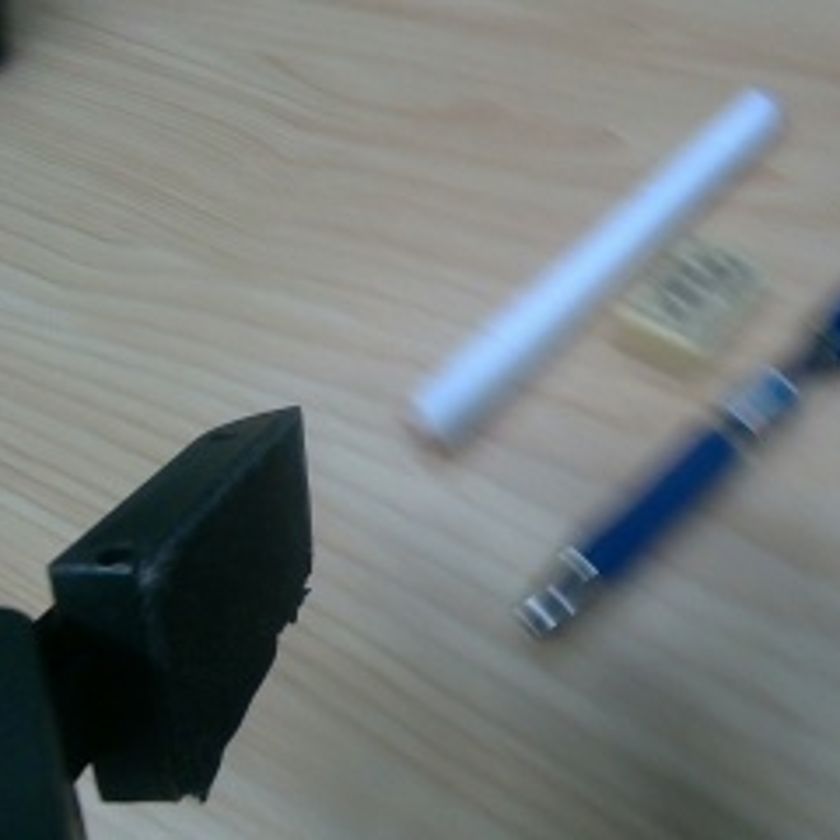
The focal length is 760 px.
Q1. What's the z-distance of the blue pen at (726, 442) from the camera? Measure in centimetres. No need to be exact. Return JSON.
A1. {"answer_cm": 15}

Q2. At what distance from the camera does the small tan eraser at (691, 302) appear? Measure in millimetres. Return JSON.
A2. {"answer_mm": 172}

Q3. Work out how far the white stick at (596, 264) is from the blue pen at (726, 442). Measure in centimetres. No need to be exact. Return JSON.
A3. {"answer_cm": 6}

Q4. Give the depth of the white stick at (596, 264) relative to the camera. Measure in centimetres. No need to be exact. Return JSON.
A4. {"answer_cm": 18}

